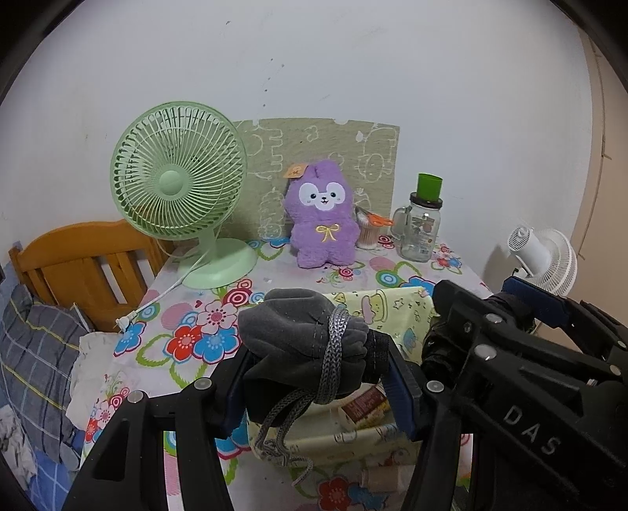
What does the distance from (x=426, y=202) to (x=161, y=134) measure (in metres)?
0.474

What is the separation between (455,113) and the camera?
43.9cm

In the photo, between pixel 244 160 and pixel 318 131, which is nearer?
pixel 244 160

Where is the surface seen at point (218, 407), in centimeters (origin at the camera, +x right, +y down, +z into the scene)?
(-3.3, 4.5, 6.8)

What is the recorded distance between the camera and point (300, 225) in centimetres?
45.9

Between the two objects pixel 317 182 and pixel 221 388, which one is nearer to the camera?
pixel 221 388

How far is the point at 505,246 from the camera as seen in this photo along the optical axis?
70.1 cm

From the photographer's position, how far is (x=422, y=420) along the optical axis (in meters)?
0.063

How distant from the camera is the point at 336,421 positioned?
22.6cm

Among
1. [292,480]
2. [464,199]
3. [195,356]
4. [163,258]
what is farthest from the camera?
[464,199]

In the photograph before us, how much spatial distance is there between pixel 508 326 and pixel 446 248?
569mm

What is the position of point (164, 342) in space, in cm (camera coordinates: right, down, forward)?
(-23.3, 10.4, 30.6)

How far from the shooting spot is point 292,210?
46.7 cm

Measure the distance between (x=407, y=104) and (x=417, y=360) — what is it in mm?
532

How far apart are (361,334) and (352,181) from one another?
0.502 meters

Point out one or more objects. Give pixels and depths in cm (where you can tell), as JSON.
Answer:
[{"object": "green cup", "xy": [429, 188], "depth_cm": 42.3}, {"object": "floral tablecloth", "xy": [188, 338], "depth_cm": 31.9}, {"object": "yellow fabric basket", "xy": [392, 311], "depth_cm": 27.6}, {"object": "green desk fan", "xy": [177, 188], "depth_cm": 27.1}, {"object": "wooden headboard", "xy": [79, 255]}, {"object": "purple plush toy", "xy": [321, 220], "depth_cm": 44.7}]

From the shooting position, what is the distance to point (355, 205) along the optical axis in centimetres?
56.5

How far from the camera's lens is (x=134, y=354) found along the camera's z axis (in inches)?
10.97
